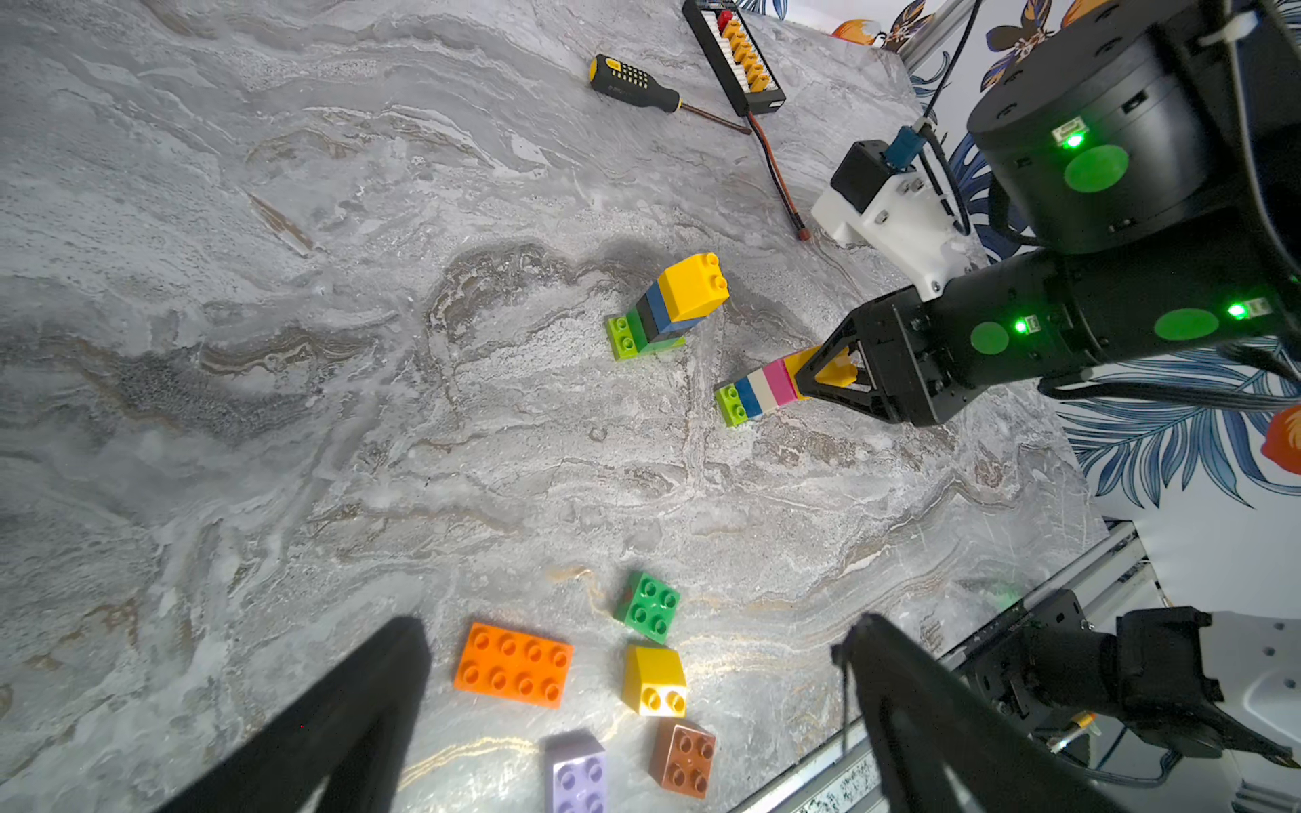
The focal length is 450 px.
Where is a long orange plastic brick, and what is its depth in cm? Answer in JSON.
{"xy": [512, 664], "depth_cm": 26.6}
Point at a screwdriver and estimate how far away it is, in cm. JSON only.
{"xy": [625, 82], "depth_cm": 42.6}
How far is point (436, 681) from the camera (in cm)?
25.8
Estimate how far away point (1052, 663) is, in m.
0.41
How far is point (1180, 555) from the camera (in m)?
0.57
